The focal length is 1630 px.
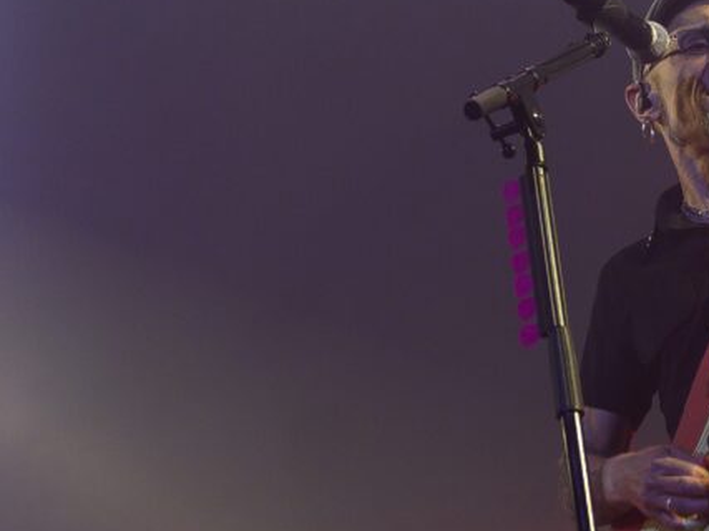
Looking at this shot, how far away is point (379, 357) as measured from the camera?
8375 millimetres

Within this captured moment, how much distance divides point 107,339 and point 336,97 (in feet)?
7.14

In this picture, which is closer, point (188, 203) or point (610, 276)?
point (610, 276)

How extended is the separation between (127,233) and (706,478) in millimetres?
5167

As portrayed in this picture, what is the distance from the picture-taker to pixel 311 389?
8.57 meters

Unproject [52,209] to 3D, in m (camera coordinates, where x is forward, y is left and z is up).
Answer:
(7.13, 1.33, 0.24)

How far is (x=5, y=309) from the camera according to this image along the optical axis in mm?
7795

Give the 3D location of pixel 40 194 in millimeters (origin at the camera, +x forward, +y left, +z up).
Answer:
(7036, 1362, 306)

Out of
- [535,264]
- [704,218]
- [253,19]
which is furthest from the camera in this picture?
[253,19]

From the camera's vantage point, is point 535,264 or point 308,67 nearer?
point 535,264

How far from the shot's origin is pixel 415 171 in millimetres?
7034

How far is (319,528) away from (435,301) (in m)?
2.39

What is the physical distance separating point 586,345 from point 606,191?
14.6 feet

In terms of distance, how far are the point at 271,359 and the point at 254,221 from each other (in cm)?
120

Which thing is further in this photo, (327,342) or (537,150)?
(327,342)

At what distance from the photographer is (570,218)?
755 centimetres

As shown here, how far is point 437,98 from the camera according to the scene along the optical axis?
6546mm

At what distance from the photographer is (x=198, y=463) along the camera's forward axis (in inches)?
360

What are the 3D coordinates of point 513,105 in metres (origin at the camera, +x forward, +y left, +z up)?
(2.46, -0.24, 0.24)

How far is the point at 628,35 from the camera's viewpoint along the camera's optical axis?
253 centimetres

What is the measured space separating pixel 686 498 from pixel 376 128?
4.42 metres

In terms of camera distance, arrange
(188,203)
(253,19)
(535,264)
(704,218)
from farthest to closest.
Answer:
(188,203) → (253,19) → (704,218) → (535,264)

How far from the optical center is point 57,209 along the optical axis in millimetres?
7130
